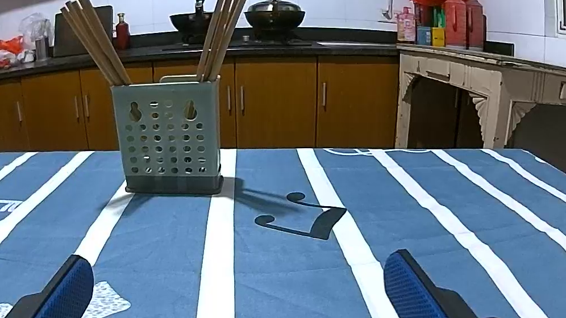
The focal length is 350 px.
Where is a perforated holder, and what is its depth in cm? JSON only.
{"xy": [169, 122], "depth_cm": 42.1}
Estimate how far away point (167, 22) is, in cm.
203.4
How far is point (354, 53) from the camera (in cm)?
153.7
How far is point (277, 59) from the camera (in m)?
1.56
